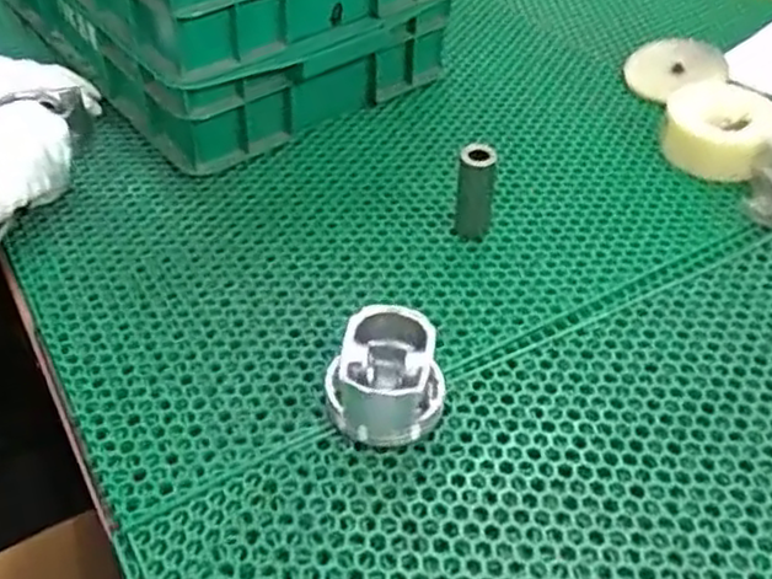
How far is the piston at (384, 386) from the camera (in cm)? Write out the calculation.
Opposite edges: (381, 304), (381, 449)
True size ~ 9.3 cm
Apparent size = 449 - 304 = 145 px
Focal length ~ 830 px
Depth = focal length * true size / apparent size = 830 * 9.3 / 145 = 53.2 cm
